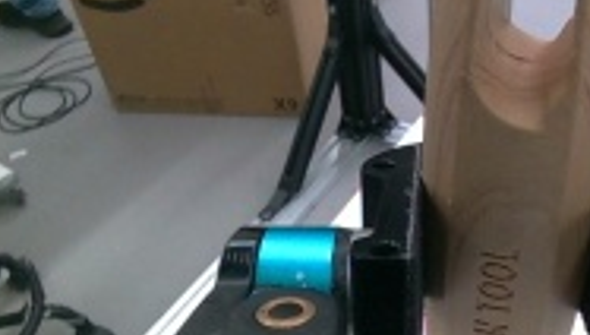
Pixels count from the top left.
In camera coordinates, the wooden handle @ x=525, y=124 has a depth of 0.08 m.
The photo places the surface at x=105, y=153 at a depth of 1.79 m.
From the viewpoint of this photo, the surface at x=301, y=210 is 1.49 m away.
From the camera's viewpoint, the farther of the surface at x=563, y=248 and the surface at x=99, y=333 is the surface at x=99, y=333.
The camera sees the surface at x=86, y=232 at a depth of 1.58 m.
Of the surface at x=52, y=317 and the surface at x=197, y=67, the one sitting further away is the surface at x=197, y=67.
